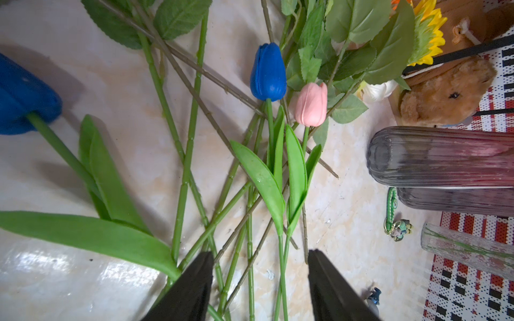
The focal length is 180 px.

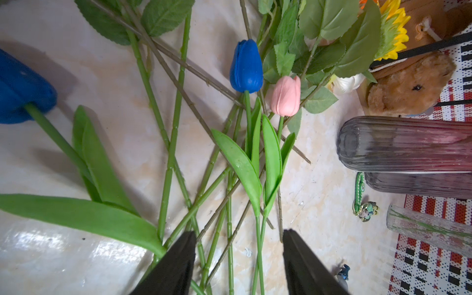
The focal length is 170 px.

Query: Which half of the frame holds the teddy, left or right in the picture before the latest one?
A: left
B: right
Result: B: right
